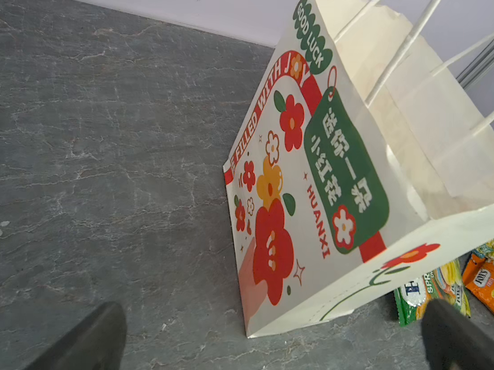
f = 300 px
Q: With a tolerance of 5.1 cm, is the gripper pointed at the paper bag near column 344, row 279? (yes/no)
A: no
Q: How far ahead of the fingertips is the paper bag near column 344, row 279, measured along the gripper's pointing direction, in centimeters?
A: Measured along the approach axis, the fingertips are short of the paper bag near column 344, row 279 by 7.6 cm.
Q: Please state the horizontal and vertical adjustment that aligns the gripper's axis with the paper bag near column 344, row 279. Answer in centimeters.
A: To center the paper bag near column 344, row 279 on the tool axis, the gripper moves 5.1 cm right and 6.9 cm down.
